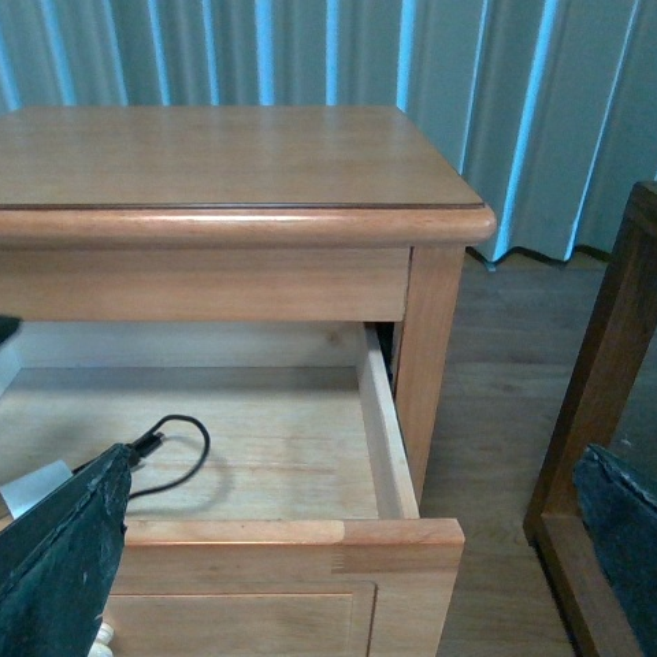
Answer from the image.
Forward gap along the tool axis between gripper tips and the drawer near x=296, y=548? In metres, please. Roughly is fine.
Answer: The drawer is 0.09 m ahead.
The drawer: lateral and vertical shift needed to align the TCP? In metres, please. Roughly is fine.
Answer: 0.01 m left and 0.14 m down to line up with the drawer.
